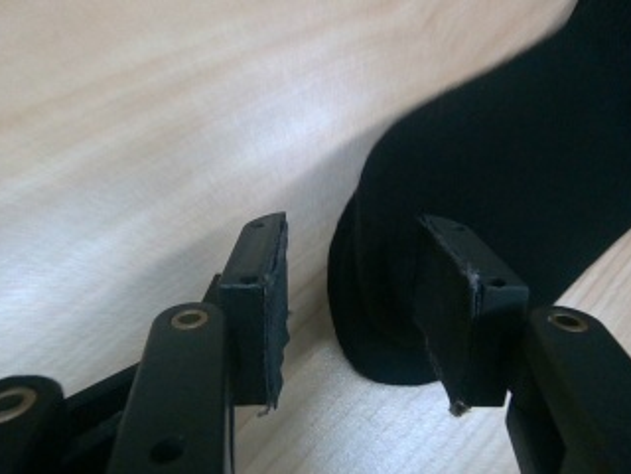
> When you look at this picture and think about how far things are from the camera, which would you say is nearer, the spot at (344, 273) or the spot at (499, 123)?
spot at (344, 273)
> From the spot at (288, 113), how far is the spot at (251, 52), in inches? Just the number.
1
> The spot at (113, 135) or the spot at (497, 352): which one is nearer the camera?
spot at (497, 352)
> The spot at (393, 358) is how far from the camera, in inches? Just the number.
5
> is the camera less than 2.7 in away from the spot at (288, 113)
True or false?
False
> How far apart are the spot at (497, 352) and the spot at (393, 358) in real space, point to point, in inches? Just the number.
2
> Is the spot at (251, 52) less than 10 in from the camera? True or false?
True
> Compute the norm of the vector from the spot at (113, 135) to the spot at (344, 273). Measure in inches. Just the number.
3
